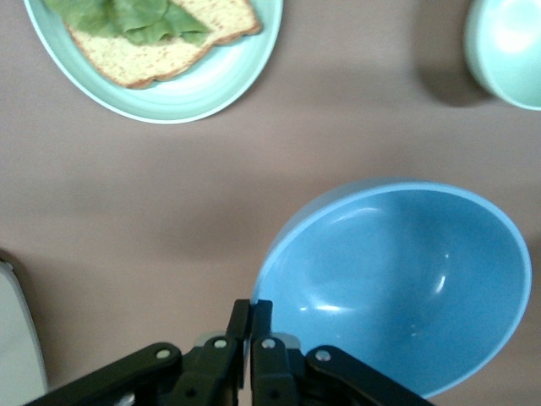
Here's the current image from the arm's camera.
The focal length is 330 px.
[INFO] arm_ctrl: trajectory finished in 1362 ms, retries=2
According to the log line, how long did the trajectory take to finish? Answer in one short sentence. The trajectory took 1362 ms to finish.
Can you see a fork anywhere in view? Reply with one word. No
Which of the point at <205, 128> and the point at <236, 366> is at the greater distance from the camera? Of the point at <205, 128> and the point at <236, 366>, the more distant from the viewpoint is the point at <205, 128>.
Is the distance from the camera to the point at <371, 141> smaller than the distance from the camera to the point at <476, 242>? (Y/N) N.
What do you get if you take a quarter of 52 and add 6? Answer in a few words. You get 19
Range to the blue bowl at <397, 278>? No need to be exact. From the viewpoint of this photo, the blue bowl at <397, 278> is 20 cm away.
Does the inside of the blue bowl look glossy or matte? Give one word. Glossy
At what distance from the camera does the point at <128, 77> appear? No need to be exact. Seen from the camera, the point at <128, 77> lies at a depth of 28 cm.
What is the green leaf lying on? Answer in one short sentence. The green leaf is lying on a slice of bread.
